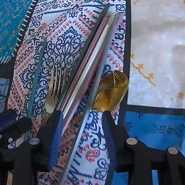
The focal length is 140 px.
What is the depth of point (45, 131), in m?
0.090
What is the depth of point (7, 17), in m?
0.260
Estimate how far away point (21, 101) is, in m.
0.189
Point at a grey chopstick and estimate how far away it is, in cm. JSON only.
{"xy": [81, 129], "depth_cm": 14.8}
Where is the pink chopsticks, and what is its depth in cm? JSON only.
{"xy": [92, 58], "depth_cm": 15.7}
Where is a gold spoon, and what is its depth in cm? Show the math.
Position in the image: (112, 87)
Endpoints: (98, 88), (124, 96)
Size in pixels = sqrt((124 - 98)^2 + (96 - 88)^2) = 27 px
Physical size: about 2.8 cm
Distance from the camera = focal length * physical size / size in pixels = 140 * 2.8 / 27 = 14.5 cm
